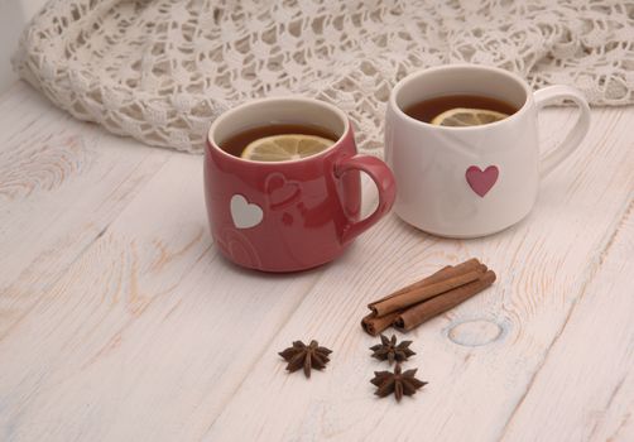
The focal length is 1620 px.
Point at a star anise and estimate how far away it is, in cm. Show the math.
Pixel: (397, 383)
Endpoints: (370, 382), (426, 383)
Size in pixels = √((426 − 370)² + (383 − 382)²) = 56 px
Real size ≈ 3.0 cm
Distance = focal length × real size ÷ size in pixels = 1620 × 3.0 ÷ 56 = 86.8 cm
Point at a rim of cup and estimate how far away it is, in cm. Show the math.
Pixel: (461, 68)
Endpoints: (389, 96), (532, 94)
Size in pixels = √((532 − 389)² + (96 − 94)²) = 143 px
Real size ≈ 8.6 cm
Distance = focal length × real size ÷ size in pixels = 1620 × 8.6 ÷ 143 = 97.4 cm
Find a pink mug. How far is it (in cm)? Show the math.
Pixel: (288, 191)
Endpoints: (205, 193), (394, 186)
Size in pixels = √((394 − 205)² + (193 − 186)²) = 189 px
Real size ≈ 11.1 cm
Distance = focal length × real size ÷ size in pixels = 1620 × 11.1 ÷ 189 = 95.1 cm
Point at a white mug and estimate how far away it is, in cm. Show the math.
Pixel: (471, 155)
Endpoints: (398, 188), (582, 97)
Size in pixels = √((582 − 398)² + (188 − 97)²) = 205 px
Real size ≈ 12.4 cm
Distance = focal length × real size ÷ size in pixels = 1620 × 12.4 ÷ 205 = 98.0 cm
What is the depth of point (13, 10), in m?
1.280
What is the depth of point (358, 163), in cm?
93.9
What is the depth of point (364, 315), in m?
0.943
